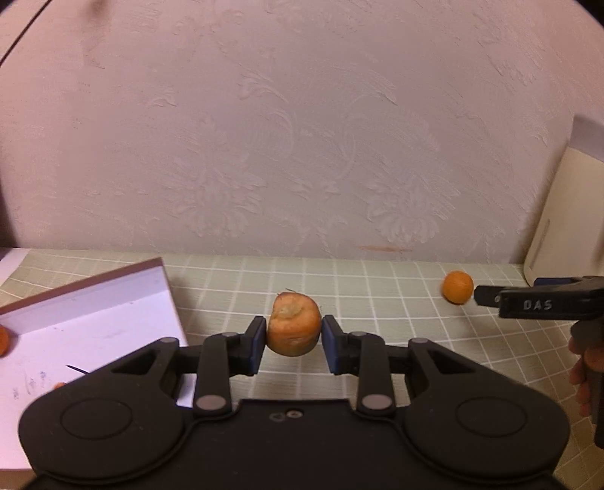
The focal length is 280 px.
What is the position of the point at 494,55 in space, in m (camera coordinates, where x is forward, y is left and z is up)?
(0.222, -0.256, 0.258)

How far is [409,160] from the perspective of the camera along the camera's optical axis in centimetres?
31.3

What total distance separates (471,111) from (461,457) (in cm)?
37.3

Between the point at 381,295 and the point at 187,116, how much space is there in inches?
12.33

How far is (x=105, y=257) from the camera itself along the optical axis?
351 millimetres

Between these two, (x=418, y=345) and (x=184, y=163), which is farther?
(x=184, y=163)

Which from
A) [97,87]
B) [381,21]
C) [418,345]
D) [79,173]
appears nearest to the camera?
[418,345]

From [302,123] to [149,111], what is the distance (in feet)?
0.647

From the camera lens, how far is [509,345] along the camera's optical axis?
0.740ft

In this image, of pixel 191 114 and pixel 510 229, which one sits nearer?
pixel 191 114

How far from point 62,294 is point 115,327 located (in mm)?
79

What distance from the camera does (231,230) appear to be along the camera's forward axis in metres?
0.374

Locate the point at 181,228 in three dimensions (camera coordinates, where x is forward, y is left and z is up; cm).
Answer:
(37.4, 16.1, 3.8)

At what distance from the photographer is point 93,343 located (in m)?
0.223

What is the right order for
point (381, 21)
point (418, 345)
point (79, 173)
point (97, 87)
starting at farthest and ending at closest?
1. point (79, 173)
2. point (97, 87)
3. point (381, 21)
4. point (418, 345)

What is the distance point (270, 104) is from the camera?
0.945ft

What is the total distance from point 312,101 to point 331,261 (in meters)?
0.197

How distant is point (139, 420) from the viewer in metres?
0.048

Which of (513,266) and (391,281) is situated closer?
(391,281)

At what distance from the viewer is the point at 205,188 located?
344 mm

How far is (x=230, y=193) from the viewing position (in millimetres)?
347

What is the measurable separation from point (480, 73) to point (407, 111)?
12.5 cm

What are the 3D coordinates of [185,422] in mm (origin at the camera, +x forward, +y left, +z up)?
(52, 25, -38)
